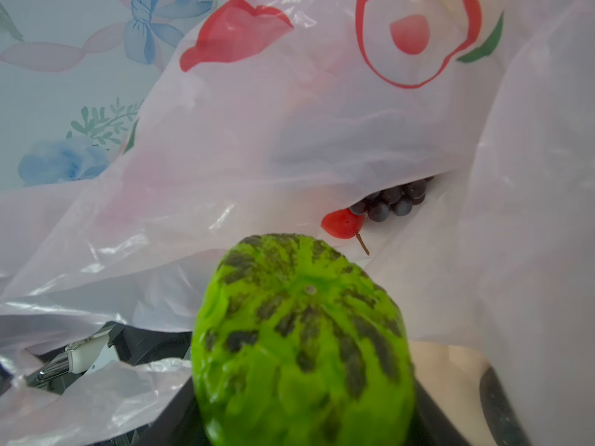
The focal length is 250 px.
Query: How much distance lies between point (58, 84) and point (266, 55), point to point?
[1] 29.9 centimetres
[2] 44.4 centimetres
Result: 2
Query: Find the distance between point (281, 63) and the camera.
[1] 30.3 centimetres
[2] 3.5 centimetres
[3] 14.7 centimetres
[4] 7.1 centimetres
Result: 3
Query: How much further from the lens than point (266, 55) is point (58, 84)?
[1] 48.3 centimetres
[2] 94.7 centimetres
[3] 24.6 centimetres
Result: 3
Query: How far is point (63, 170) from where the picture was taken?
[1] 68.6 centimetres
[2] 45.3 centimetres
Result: 2
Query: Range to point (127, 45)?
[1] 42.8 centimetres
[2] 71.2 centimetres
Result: 1
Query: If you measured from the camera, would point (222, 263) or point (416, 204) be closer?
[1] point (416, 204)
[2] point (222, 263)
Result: 2
